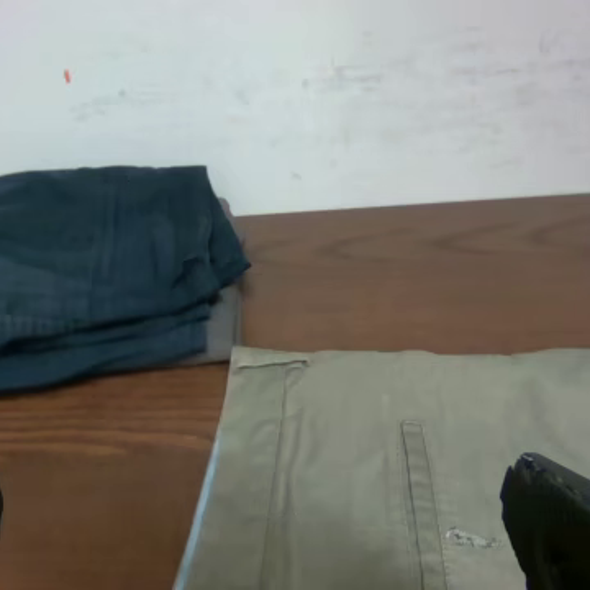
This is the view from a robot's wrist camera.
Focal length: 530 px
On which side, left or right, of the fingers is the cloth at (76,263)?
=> That's left.
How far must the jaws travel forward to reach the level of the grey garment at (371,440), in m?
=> Close to 0.18m.
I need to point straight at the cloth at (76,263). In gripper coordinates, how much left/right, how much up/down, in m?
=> The gripper should go 0.14m left and 0.09m down.
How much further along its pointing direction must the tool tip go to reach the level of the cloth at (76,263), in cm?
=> Approximately 32cm.
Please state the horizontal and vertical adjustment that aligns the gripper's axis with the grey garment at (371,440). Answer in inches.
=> It's 3in right and 6in down.
